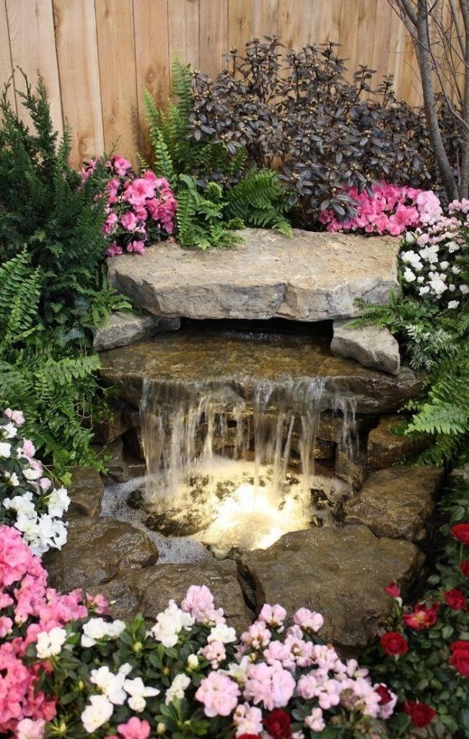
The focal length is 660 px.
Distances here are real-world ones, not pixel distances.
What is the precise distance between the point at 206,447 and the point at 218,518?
0.43 metres

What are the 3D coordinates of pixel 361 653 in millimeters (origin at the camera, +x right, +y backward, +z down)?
(492, -2580, 1103)

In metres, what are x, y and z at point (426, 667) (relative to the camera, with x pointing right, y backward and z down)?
(0.67, -2.30, 1.03)

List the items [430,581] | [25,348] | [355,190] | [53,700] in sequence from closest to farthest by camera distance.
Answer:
[53,700] < [430,581] < [25,348] < [355,190]

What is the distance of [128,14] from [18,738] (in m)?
4.28

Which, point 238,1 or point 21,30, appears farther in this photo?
point 238,1

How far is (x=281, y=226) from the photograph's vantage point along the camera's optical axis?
14.8 feet

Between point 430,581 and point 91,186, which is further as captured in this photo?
point 91,186

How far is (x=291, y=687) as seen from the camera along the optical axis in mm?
2100

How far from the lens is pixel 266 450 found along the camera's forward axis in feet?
13.0

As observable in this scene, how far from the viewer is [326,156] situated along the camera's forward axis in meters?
4.57

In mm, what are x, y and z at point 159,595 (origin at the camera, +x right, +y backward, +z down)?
(-314, -2766, 942)

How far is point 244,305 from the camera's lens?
13.2 feet

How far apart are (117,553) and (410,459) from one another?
1.66 meters

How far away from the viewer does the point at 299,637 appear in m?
2.34

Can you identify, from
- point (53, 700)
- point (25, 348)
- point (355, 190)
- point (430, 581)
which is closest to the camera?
point (53, 700)

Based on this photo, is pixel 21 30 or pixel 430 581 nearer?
pixel 430 581

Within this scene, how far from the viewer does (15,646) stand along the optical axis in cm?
224

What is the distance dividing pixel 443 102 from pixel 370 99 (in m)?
0.64

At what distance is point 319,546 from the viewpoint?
303cm

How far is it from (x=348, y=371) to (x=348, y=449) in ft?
1.51

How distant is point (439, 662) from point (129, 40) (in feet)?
13.8

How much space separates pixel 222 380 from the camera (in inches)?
150
